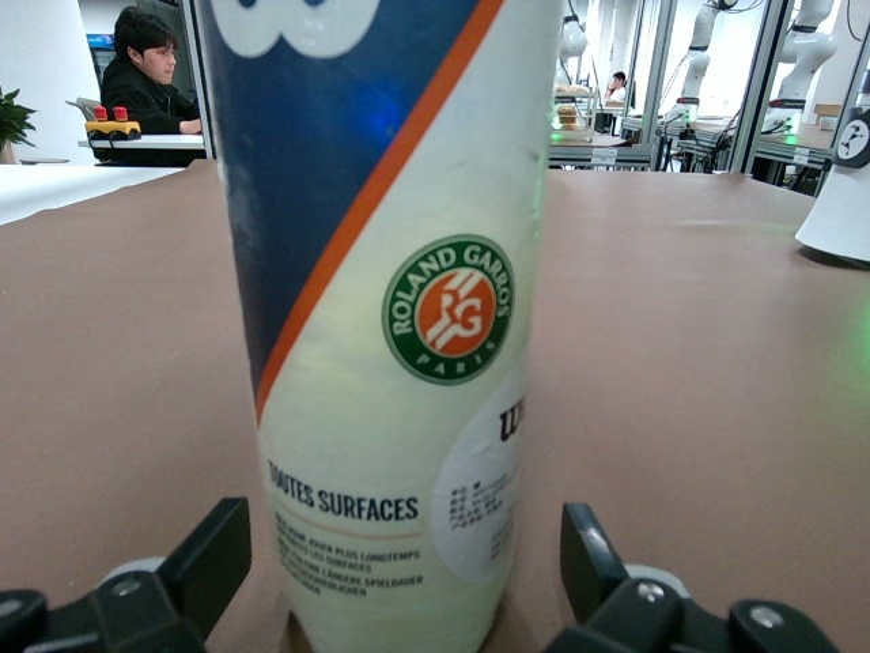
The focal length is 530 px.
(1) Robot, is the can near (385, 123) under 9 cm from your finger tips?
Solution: no
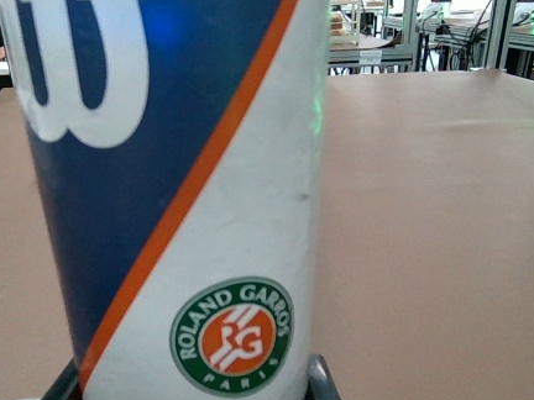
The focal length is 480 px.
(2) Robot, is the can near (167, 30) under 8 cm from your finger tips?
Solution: no
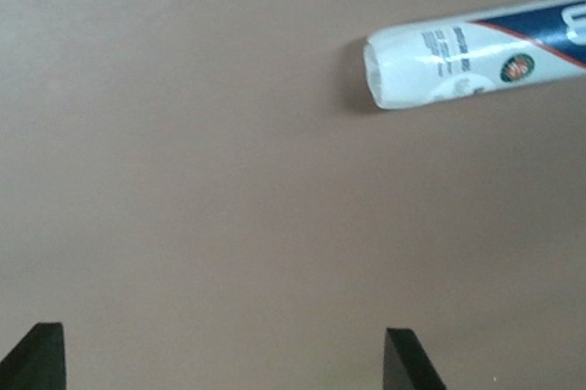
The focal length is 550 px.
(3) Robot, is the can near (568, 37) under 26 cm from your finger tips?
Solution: no
